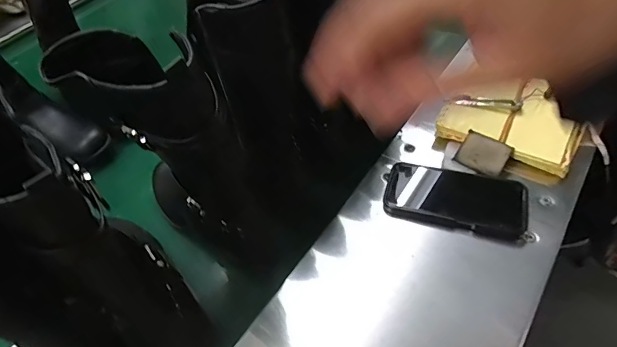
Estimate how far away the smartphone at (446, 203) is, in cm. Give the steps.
Edge pixels: (385, 187), (528, 216)
Real size across the line of sight ~ 18.3 cm
Apparent size = sqrt((528 - 385)**2 + (216 - 187)**2) = 146 px
Focal length ~ 420 px
Distance = focal length * real size / apparent size = 420 * 18.3 / 146 = 52.6 cm
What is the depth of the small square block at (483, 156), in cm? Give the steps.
Edge pixels: (461, 143), (505, 165)
Real size across the line of sight ~ 6.4 cm
Apparent size = sqrt((505 - 461)**2 + (165 - 143)**2) = 49 px
Distance = focal length * real size / apparent size = 420 * 6.4 / 49 = 54.9 cm
